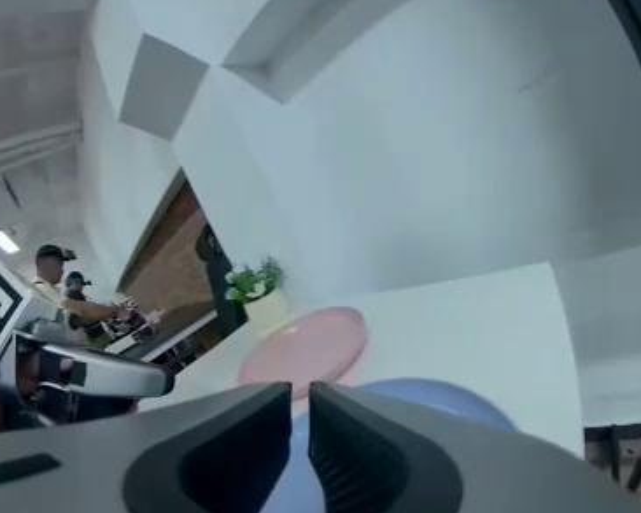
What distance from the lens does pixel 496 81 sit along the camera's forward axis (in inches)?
16.92

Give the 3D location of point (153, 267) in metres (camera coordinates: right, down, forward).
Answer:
(-1.602, 0.101, 2.280)

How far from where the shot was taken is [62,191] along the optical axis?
2.885m

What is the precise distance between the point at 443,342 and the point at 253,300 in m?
0.526

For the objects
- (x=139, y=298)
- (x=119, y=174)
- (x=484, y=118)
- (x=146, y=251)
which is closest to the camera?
(x=484, y=118)

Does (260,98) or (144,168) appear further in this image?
(144,168)

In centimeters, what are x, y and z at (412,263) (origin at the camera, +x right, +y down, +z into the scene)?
(25.8, 2.0, 72.6)

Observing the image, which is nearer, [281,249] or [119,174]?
[281,249]

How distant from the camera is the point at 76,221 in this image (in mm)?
3785

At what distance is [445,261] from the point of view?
0.663m

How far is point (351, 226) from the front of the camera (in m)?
0.792

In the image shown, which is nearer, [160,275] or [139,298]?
[160,275]

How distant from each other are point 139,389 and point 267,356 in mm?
361

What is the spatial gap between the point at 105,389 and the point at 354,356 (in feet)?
1.039

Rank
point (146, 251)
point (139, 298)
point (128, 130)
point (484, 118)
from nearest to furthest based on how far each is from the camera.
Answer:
point (484, 118), point (128, 130), point (146, 251), point (139, 298)

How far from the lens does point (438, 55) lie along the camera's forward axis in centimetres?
46.8

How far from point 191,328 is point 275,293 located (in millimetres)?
973

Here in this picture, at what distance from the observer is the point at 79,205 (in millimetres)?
3453

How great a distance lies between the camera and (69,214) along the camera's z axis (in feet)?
11.398

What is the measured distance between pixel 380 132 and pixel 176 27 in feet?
2.112

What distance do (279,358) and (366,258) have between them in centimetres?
42.7

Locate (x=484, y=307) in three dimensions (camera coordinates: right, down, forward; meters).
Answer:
(0.248, 0.076, 0.365)

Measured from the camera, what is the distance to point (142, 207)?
1507 mm
